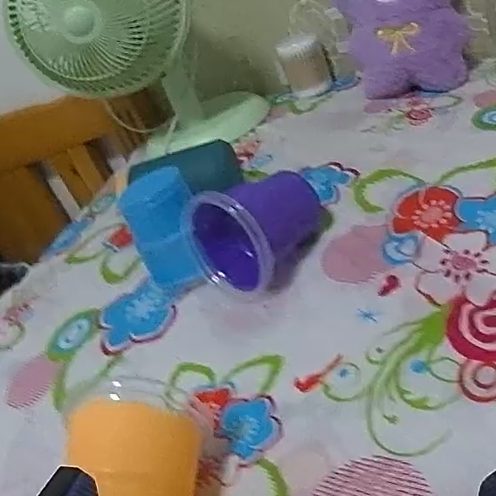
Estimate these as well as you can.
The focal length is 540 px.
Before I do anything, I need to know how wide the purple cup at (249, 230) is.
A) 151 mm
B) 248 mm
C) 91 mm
C) 91 mm
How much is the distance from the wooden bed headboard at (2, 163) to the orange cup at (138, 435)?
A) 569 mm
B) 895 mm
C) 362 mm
B) 895 mm
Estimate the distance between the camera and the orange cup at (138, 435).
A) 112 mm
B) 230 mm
B) 230 mm
